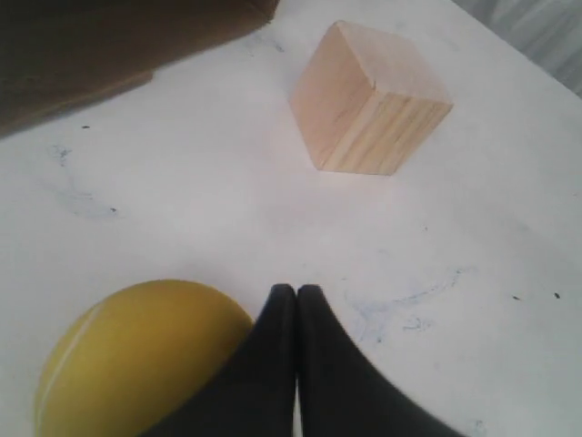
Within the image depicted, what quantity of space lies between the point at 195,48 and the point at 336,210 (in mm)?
136

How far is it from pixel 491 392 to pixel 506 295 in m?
0.066

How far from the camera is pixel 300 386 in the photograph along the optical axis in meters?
0.094

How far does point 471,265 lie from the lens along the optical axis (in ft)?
0.829

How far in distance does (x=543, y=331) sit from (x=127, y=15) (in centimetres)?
29.3

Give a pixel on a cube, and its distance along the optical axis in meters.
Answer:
(368, 101), 0.219 meters

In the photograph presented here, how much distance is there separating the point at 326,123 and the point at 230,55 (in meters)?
0.096

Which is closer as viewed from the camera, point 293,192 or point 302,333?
point 302,333

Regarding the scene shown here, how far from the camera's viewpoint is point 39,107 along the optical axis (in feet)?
0.632

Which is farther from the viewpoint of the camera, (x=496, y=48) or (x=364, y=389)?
(x=496, y=48)

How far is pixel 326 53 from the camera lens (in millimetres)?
247

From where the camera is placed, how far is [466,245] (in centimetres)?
26.3

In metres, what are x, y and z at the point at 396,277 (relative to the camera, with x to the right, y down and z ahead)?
(0.052, 0.039, 0.221)

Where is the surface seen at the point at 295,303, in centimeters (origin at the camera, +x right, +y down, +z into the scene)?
(0.1, 2.4, 10.4)

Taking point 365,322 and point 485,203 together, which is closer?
point 365,322

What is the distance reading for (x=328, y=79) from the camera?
0.800 feet

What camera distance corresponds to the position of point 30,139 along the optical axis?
18.9cm

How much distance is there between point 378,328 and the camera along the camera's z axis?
195 millimetres
